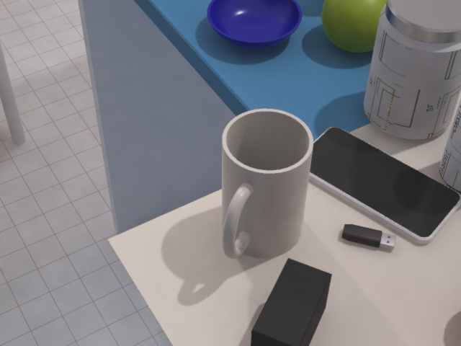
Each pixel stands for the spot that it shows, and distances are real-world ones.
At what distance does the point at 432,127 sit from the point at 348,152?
8.4cm

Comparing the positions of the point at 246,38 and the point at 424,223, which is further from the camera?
the point at 246,38

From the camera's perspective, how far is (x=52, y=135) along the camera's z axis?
65.52 inches

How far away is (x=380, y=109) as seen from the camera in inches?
28.14

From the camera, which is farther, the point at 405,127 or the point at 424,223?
the point at 405,127

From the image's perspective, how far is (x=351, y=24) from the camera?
0.77 metres

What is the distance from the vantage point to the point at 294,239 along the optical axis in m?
0.64

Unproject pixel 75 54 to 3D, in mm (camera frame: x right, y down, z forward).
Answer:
(-377, -288, 1852)

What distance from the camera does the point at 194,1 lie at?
0.88 m

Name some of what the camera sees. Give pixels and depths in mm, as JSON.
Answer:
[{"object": "phone", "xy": [382, 185], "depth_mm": 678}, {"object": "plug", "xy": [368, 236], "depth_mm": 638}]

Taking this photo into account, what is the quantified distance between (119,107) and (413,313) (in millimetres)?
768

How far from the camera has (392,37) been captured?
65.7cm

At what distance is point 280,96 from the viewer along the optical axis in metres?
0.77

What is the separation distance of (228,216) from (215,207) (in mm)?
112

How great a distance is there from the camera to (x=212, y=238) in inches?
25.46

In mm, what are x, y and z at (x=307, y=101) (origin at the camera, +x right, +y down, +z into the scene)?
(78, -71, 765)

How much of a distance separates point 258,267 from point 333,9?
0.30m

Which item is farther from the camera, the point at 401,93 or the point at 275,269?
the point at 401,93
